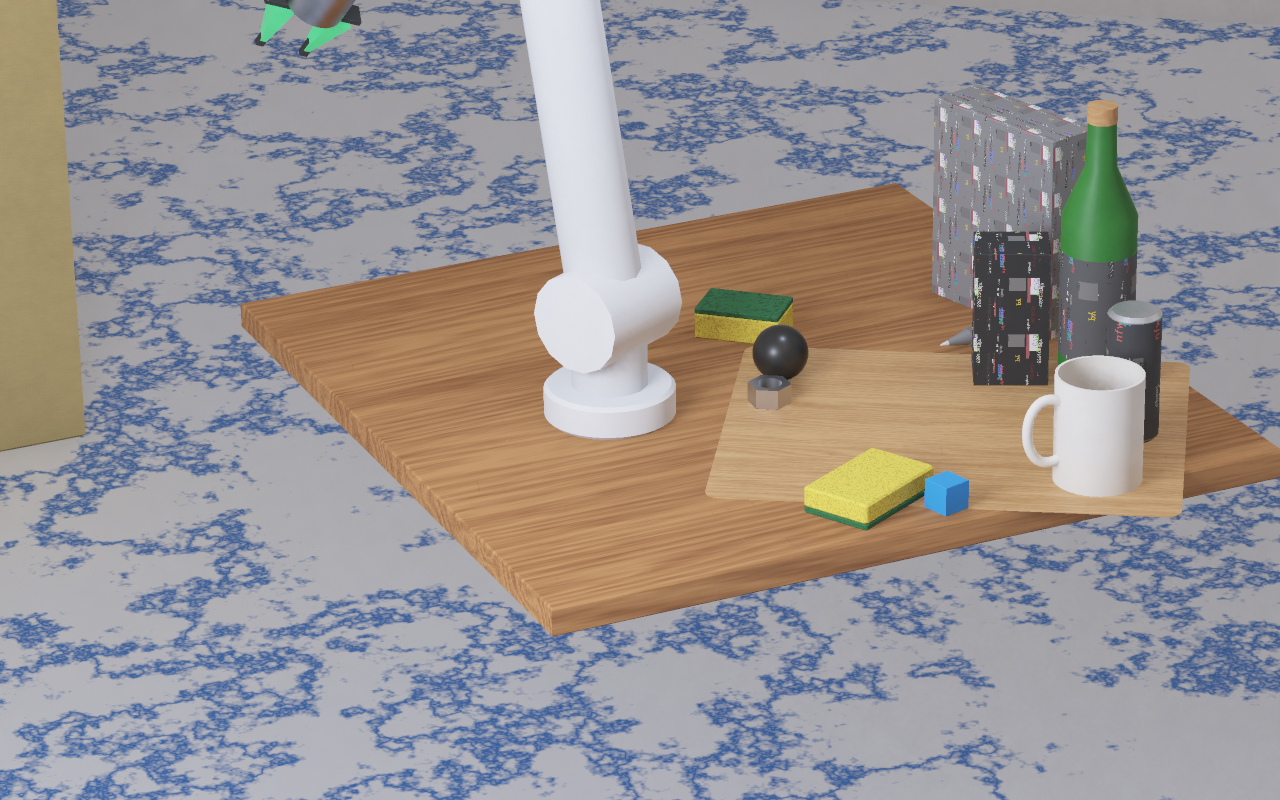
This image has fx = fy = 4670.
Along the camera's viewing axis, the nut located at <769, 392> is fifteen feet out.
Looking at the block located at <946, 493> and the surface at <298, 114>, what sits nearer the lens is the block located at <946, 493>.
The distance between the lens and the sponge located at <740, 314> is sixteen feet.
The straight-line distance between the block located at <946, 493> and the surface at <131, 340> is nine feet.
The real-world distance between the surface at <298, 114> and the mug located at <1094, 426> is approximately eleven feet.
